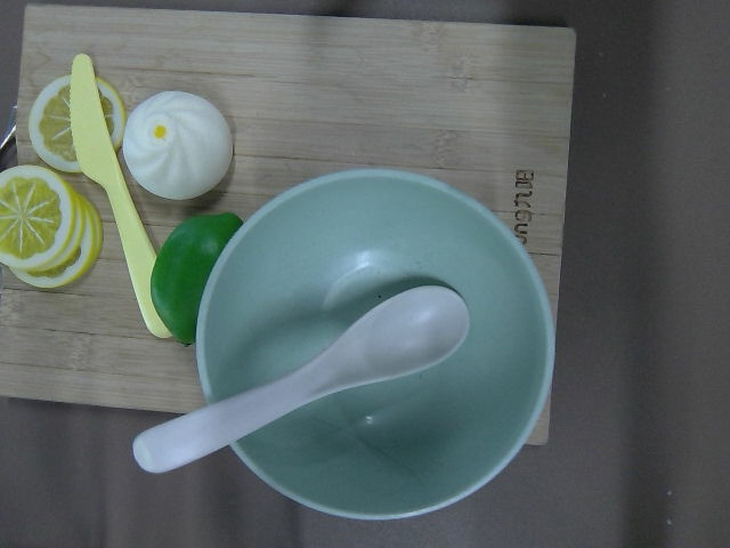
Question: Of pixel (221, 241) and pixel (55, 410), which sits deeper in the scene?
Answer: pixel (55, 410)

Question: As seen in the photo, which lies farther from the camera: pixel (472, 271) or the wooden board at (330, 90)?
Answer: wooden board at (330, 90)

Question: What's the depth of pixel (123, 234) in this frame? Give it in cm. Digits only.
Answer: 30.7

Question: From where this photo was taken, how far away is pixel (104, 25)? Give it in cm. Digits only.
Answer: 31.6

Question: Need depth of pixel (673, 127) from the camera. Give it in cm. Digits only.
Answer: 30.6

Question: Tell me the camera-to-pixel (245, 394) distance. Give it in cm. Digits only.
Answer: 20.2

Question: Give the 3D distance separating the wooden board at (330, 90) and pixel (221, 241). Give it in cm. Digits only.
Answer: 11.1

